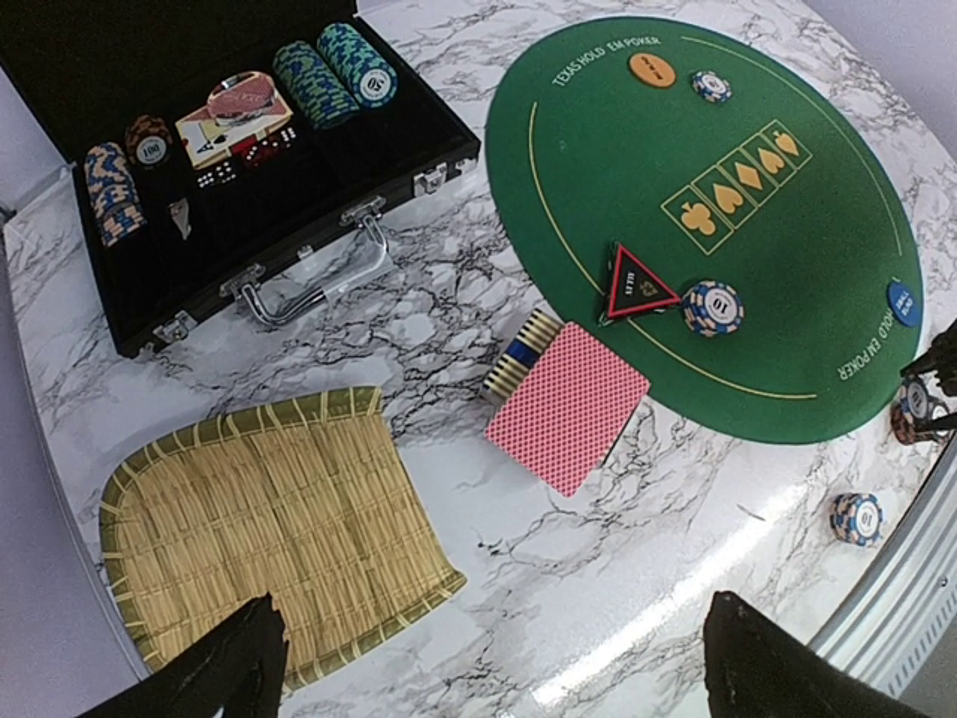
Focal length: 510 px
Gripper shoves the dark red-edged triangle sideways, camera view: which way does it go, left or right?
Right

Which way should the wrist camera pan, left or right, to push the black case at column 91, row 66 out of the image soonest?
Right

